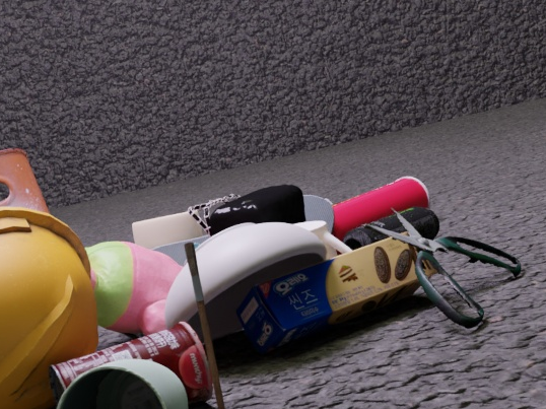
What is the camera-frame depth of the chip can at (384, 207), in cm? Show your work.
Opposite edges: (332, 224), (426, 187)
Real span parallel to the image plane ~ 14.1 cm
Apparent span = sqrt((426 - 332)**2 + (224 - 187)**2) = 101 px
Focal length ~ 930 px
Depth = focal length * real span / apparent span = 930 * 14.1 / 101 = 129.8 cm
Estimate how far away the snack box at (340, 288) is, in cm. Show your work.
Opposite edges: (240, 322), (415, 256)
Real span parallel to the image plane ~ 18.6 cm
Apparent span = sqrt((415 - 240)**2 + (322 - 256)**2) = 187 px
Depth = focal length * real span / apparent span = 930 * 18.6 / 187 = 92.5 cm
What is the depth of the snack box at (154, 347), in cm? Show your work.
Opposite edges: (50, 367), (207, 366)
Real span parallel to the image plane ~ 13.1 cm
Apparent span = sqrt((207 - 50)**2 + (367 - 366)**2) = 157 px
Depth = focal length * real span / apparent span = 930 * 13.1 / 157 = 77.6 cm
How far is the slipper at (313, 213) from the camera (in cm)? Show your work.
Opposite edges: (156, 250), (333, 207)
Real span parallel to the image plane ~ 24.1 cm
Apparent span = sqrt((333 - 156)**2 + (250 - 207)**2) = 182 px
Depth = focal length * real span / apparent span = 930 * 24.1 / 182 = 123.1 cm
